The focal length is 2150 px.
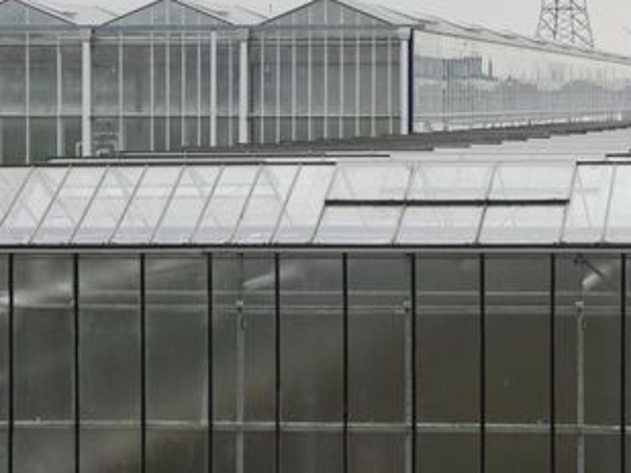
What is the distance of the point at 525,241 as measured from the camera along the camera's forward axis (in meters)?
25.5

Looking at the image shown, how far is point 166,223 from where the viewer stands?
1045 inches

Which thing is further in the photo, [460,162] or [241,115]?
[241,115]

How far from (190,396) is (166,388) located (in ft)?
1.04

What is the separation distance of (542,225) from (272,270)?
10.7 ft

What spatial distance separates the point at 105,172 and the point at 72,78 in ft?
122

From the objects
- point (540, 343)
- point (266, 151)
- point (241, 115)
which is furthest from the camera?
point (241, 115)

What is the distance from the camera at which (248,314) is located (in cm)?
2578

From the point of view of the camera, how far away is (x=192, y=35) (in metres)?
64.3

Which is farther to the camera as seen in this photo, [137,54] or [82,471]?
[137,54]

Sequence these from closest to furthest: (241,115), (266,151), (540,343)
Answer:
1. (540,343)
2. (266,151)
3. (241,115)

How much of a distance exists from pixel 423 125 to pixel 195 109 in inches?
270

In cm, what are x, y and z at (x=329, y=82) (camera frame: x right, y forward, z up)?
(42, 6302, 451)

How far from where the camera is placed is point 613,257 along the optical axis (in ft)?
82.4

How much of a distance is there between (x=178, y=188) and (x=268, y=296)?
8.00 feet

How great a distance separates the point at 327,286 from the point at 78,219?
340cm

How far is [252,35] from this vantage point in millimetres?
63580

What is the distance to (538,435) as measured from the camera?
24.9m

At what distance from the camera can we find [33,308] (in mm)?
26165

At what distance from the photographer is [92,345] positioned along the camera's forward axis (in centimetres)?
2596

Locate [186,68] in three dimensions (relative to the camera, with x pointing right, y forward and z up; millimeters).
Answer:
(-3845, 64347, 5036)

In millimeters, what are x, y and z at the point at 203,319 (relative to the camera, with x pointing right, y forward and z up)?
(-1345, 25813, -990)
